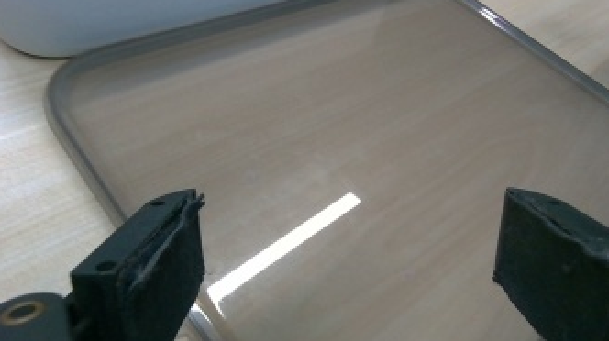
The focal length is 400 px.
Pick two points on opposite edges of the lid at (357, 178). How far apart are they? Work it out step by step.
Real size ≈ 23.5 cm
Edge pixels: (186, 27), (534, 334)
Size in the image = √((534 - 186)² + (334 - 27)²) = 464 px
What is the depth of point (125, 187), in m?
0.162
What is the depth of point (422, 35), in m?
0.296
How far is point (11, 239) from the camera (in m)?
0.140
